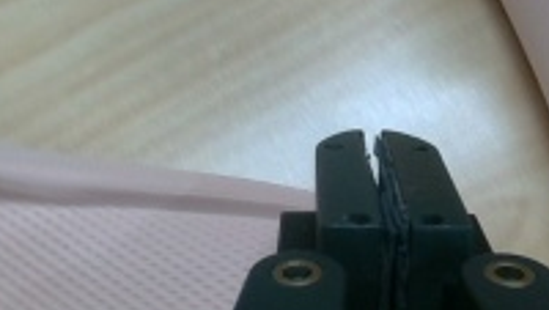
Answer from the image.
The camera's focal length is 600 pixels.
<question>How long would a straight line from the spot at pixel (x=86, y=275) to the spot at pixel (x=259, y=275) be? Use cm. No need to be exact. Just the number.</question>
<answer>7</answer>
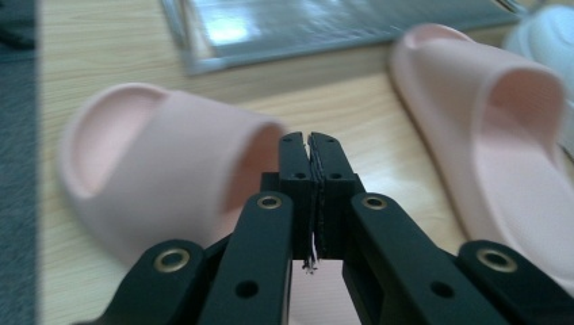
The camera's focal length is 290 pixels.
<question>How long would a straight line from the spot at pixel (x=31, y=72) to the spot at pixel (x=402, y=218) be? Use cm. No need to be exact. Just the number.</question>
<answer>142</answer>
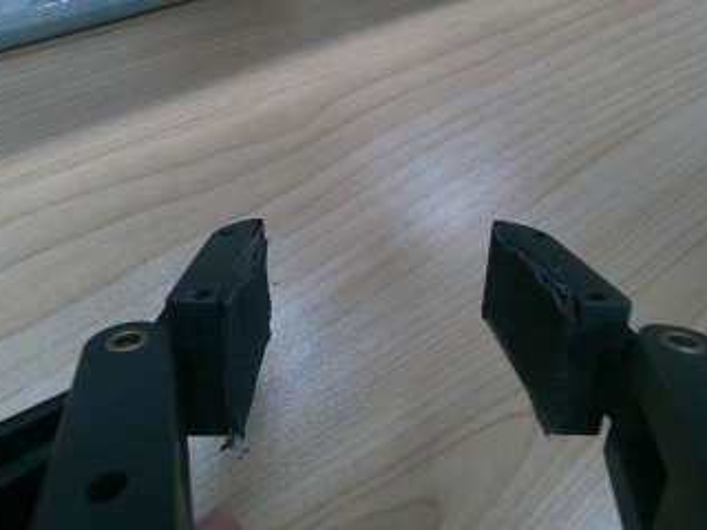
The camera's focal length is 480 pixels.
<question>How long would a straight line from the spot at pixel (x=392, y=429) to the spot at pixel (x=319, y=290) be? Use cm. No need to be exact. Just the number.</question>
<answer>5</answer>
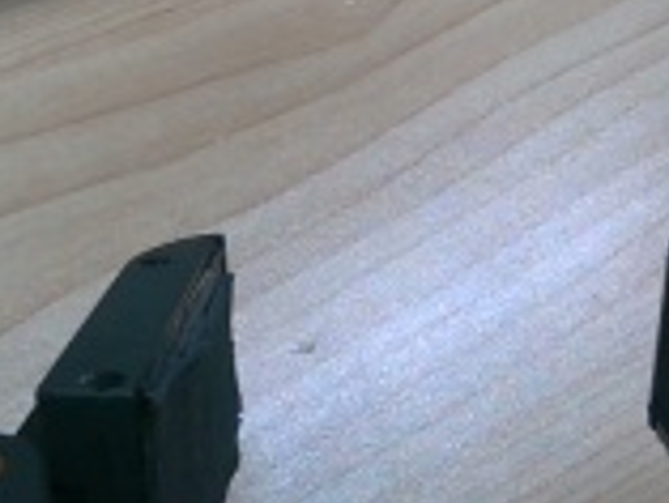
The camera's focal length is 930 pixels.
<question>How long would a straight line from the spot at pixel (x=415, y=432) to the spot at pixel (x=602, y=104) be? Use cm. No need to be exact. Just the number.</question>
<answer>7</answer>
